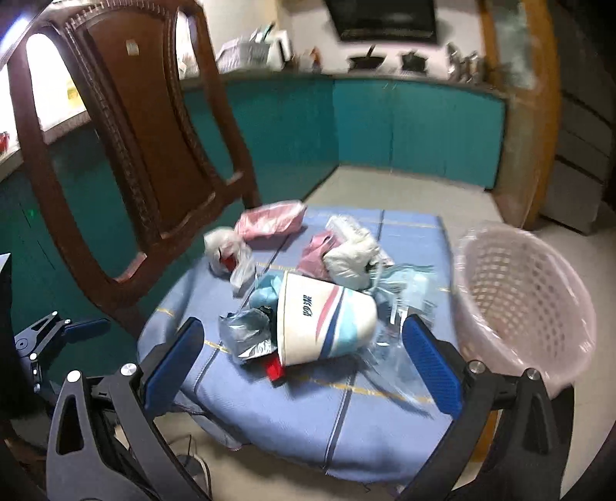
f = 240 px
Q1. Quick one: depth of the surface at (428,201) in mm?
A1. Approximately 1292 mm.

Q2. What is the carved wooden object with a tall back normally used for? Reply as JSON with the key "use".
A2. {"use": "sitting on"}

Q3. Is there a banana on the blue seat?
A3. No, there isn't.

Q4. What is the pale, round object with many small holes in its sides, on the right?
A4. A plastic basket

